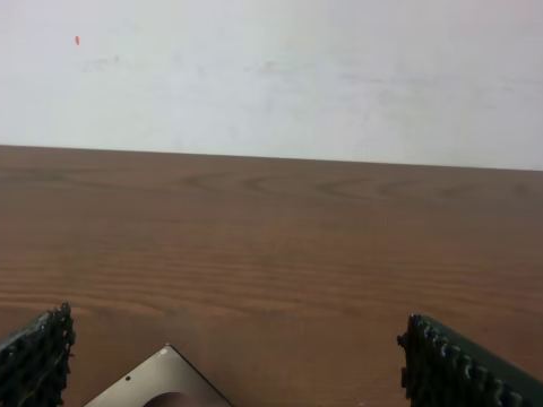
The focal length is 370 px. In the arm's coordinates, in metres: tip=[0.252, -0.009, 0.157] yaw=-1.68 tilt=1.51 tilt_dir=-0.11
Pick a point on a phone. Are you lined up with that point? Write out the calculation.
Phone: at (158, 382)
Going straight down, the gripper lands: below the picture
Gap right in the picture ≈ -0.046 m
Gap up in the picture ≈ 0.090 m
Picture right, in the arm's axes = (cos(yaw), sin(yaw)) = (cos(-1.68), sin(-1.68)) = (-0.109, -0.994)
Picture up, in the arm's axes = (-sin(yaw), cos(yaw)) = (0.994, -0.109)
Move = gap right × picture right + gap up × picture up = -0.046 × (-0.109, -0.994) + 0.090 × (0.994, -0.109) = (0.094, 0.036) m
Target = tip + move = (0.252, -0.009) + (0.094, 0.036) = (0.346, 0.027) m
Distance to move = √(0.094² + 0.036²) = 0.101 m
Lined up (within 0.02 m)? 0.101 ≥ 0.02, so no
